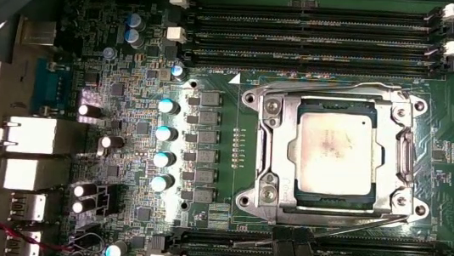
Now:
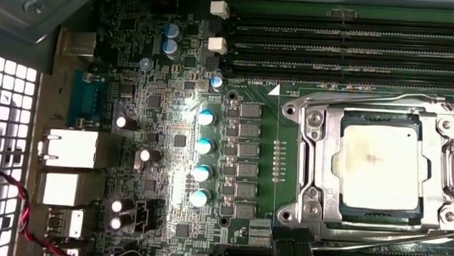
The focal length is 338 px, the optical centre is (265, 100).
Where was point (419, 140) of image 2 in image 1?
[374, 128]
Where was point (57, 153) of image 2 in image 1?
[16, 139]
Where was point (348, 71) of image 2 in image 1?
[307, 60]
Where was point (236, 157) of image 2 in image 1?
[196, 144]
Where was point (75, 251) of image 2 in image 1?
[38, 234]
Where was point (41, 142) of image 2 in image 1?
[1, 129]
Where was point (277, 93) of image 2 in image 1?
[237, 81]
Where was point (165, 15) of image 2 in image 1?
[129, 5]
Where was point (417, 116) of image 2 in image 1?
[373, 104]
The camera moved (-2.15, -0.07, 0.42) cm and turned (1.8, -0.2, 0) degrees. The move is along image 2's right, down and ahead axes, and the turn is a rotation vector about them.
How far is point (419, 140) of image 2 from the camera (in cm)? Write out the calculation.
Match in image 1: (374, 128)
Lens distortion: small
With the camera's turn undone = (374, 128) rotated by (-1.8, 0.2, 0) degrees = (376, 139)
Shift in x = 376 − 419 = -43 px
Pixels from centre = 376 − 265 = 111 px
Depth = (focal length × move right − pixels from centre × move ahead) / shift = (338 × (-2.15) − 111 × 0.42) / (-43) = (-726.7 − 46.62) / (-43) = -773.32 / (-43) = 18.0 cm
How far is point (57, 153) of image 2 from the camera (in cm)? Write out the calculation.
Match in image 1: (16, 139)
Lens distortion: small
With the camera's turn undone = (16, 139) rotated by (-1.8, 0.2, 0) degrees = (17, 150)
Shift in x = 17 − 57 = -40 px
Pixels from centre = 17 − 265 = -248 px
Depth = (focal length × move right − pixels from centre × move ahead) / shift = (338 × (-2.15) − (-248) × 0.42) / (-40) = (-726.7 − (-104.16)) / (-40) = -622.54 / (-40) = 15.6 cm
